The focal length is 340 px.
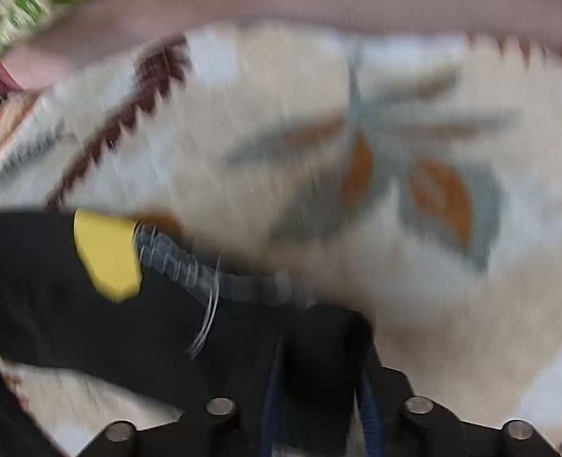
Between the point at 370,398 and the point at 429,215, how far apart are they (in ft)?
0.346

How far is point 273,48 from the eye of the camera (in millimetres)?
219

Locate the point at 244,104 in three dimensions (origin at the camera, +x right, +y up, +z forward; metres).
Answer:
(-0.026, 0.084, 0.217)

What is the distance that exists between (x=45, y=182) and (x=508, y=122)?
371 mm

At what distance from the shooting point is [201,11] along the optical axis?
0.230m

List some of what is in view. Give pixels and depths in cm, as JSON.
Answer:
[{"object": "pants", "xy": [45, 306], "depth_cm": 20.5}]

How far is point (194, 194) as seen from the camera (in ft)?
0.667

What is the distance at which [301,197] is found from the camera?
0.181 meters

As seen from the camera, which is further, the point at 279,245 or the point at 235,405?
the point at 279,245

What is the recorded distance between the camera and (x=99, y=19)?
24.2 centimetres

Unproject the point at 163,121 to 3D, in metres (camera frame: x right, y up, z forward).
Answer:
(-0.089, 0.081, 0.236)

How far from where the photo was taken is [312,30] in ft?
0.708

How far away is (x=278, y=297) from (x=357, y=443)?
7.9cm

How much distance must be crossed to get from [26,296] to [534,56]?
0.421 metres

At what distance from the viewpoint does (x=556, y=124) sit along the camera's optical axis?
14.8cm

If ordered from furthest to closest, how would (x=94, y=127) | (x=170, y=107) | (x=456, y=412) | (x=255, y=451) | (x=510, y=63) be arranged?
(x=94, y=127)
(x=170, y=107)
(x=510, y=63)
(x=456, y=412)
(x=255, y=451)

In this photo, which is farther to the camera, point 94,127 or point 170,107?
point 94,127

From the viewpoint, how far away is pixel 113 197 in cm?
22.4
